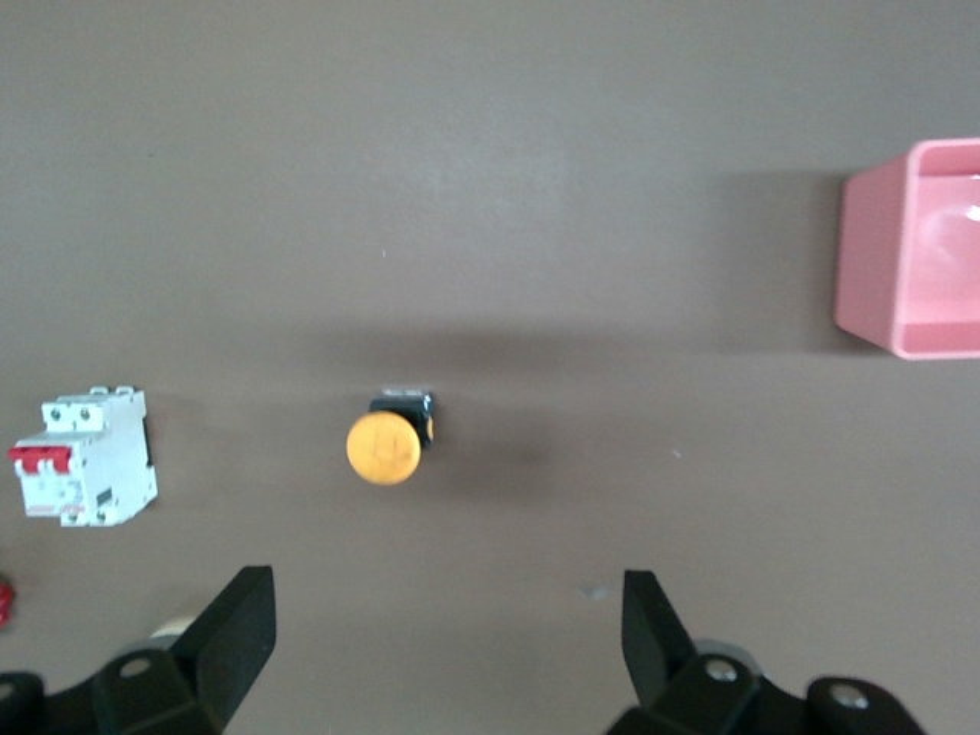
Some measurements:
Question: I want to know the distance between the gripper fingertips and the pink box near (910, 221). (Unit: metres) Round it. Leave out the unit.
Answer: 0.29

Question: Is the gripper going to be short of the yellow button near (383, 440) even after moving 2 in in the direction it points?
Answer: Yes

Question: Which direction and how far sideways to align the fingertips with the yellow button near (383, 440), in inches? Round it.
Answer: 2 left

